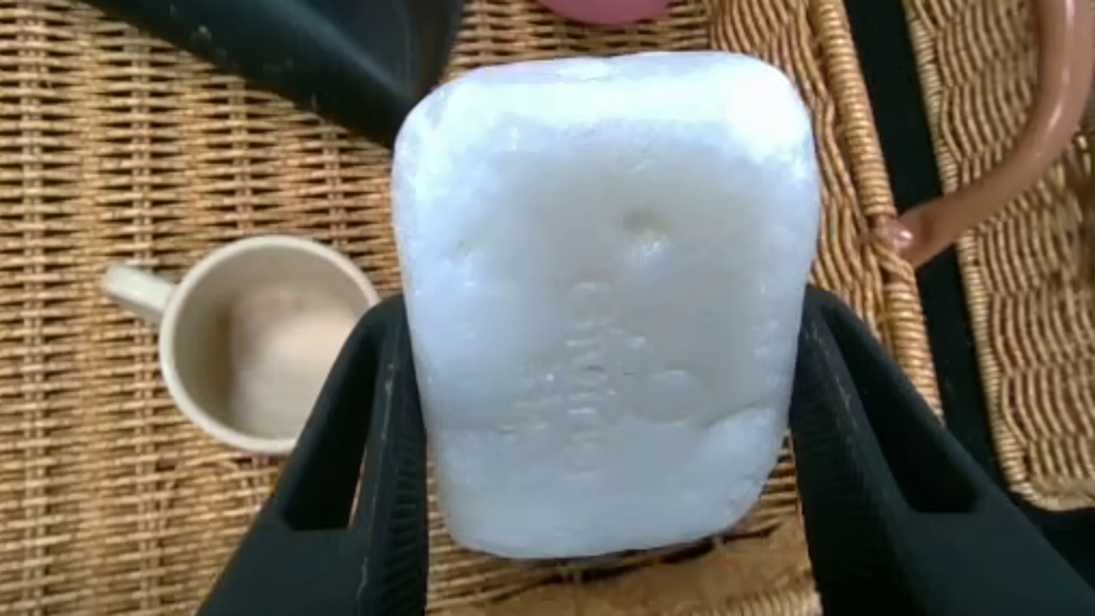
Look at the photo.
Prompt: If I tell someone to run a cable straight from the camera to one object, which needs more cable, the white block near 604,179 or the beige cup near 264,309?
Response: the beige cup

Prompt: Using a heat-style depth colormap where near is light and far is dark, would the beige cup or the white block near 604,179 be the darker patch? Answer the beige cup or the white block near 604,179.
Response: the beige cup

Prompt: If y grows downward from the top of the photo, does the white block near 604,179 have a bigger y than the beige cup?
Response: no

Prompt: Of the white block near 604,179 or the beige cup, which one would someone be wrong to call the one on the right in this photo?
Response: the beige cup

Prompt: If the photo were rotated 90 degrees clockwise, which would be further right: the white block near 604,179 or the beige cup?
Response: the white block

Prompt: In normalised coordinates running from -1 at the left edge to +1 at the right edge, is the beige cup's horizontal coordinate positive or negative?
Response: negative

